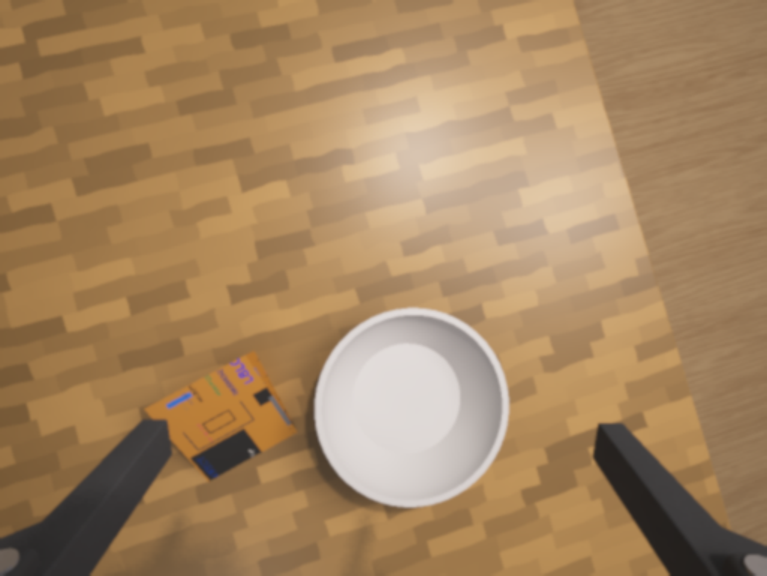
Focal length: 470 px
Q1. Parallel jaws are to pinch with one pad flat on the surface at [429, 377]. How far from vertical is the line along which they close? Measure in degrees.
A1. 0

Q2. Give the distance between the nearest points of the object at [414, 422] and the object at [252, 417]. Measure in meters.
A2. 0.029

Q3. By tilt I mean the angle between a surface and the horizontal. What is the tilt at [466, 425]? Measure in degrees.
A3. 48

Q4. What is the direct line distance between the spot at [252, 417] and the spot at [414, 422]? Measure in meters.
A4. 0.098

